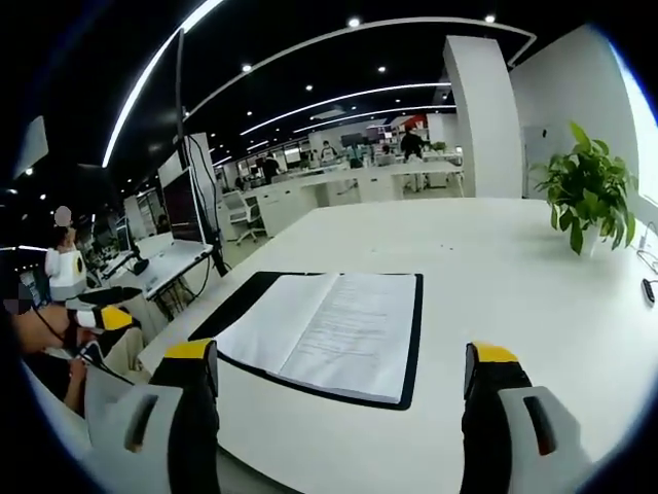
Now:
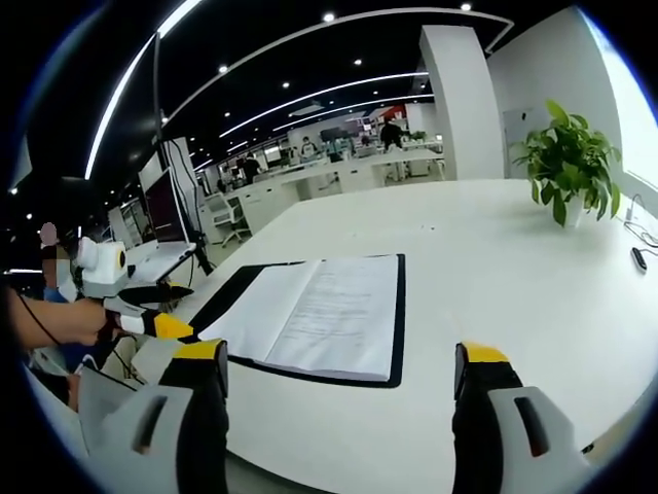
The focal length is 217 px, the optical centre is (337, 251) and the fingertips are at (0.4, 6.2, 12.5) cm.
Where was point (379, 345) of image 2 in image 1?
[393, 368]
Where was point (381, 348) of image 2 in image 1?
[395, 370]
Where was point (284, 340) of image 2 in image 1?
[299, 354]
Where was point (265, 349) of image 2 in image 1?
[279, 361]
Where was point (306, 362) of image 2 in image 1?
[321, 379]
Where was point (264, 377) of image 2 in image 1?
[277, 389]
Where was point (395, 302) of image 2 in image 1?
[411, 324]
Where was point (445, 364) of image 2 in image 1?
[454, 389]
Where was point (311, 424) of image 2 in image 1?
[321, 439]
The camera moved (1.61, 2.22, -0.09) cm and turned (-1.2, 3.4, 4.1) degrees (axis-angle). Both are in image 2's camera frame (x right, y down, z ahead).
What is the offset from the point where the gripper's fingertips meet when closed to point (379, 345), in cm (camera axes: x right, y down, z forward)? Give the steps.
Same point in image 1: (393, 368)
Lens distortion: too large to triangulate
Estimated depth ≈ 27.3 cm
Right of the camera ≈ 5.8 cm
Down from the camera ≈ 12.8 cm
Offset = (right, down, depth) − fingertips = (5.8, 12.8, 27.3) − (0.4, 6.2, 12.5) = (5.4, 6.6, 14.8) cm
Between the fingers? no
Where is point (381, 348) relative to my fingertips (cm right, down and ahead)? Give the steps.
Same point in image 1: (395, 370)
Lens distortion: too large to triangulate
Estimated depth ≈ 26.9 cm
Right of the camera ≈ 6.0 cm
Down from the camera ≈ 13.0 cm
Offset = (right, down, depth) − fingertips = (6.0, 13.0, 26.9) − (0.4, 6.2, 12.5) = (5.6, 6.8, 14.4) cm
Between the fingers? no
